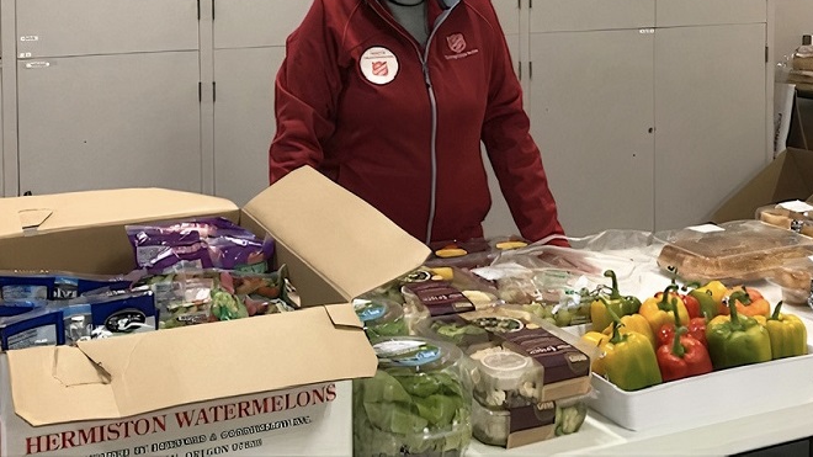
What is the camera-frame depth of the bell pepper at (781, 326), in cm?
181.6
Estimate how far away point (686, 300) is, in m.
1.972
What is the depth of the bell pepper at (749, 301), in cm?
197.9
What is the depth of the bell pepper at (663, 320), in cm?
187.0
